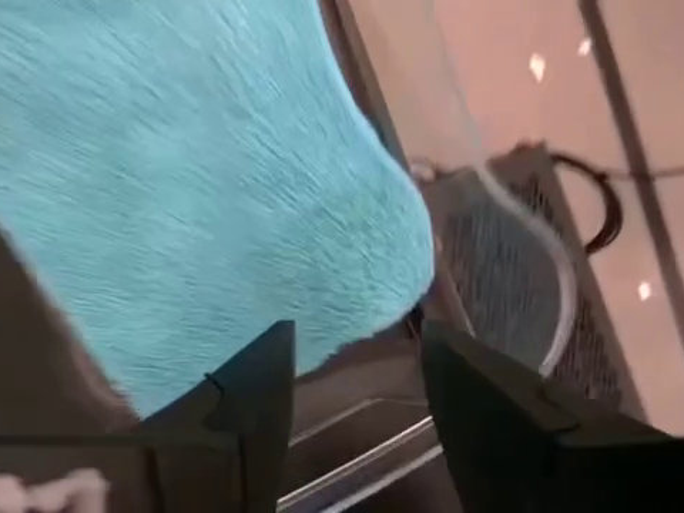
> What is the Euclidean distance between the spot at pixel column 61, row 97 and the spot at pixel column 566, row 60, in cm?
Around 155 centimetres.
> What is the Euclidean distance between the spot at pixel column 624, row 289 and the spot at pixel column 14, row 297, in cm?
Around 169 centimetres.
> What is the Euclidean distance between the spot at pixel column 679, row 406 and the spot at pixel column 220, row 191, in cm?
Around 194 centimetres.
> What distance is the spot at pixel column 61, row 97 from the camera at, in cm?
14 centimetres or so.
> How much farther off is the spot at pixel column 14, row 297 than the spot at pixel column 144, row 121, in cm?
Roughly 3 centimetres.
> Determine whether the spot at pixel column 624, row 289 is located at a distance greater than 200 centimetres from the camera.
No
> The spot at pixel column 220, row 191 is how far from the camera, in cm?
I'd estimate 16 centimetres.
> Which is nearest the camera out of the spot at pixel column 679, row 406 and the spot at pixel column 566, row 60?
The nearer one is the spot at pixel column 566, row 60.
